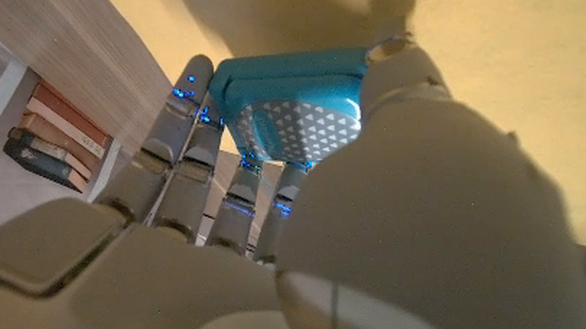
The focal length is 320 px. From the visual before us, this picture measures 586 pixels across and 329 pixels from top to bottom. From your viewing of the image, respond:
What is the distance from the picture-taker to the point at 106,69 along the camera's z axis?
0.268 metres

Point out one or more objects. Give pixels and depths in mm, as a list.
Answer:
- felt sheet [491, 33]: 136 mm

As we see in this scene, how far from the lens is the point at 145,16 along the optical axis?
18.6 centimetres

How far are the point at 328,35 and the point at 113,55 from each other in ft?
0.604

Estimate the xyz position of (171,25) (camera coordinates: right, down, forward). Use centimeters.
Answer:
(-7.4, -7.8, 18.5)

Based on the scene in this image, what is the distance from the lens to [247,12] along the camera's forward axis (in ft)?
0.532

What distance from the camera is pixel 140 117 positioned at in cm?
33.5

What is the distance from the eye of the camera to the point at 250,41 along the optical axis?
17.8cm

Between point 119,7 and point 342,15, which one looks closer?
point 342,15

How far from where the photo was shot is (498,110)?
166 millimetres

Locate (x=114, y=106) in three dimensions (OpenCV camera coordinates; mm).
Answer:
(-201, -61, 332)

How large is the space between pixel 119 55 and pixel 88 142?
0.732ft

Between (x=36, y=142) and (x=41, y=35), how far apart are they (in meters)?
0.146

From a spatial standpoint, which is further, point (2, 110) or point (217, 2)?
point (2, 110)

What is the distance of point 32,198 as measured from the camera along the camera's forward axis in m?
0.341

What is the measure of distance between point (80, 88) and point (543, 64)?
37.8cm

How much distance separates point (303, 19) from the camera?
0.155 metres

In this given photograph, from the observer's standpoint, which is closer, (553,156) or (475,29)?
(475,29)
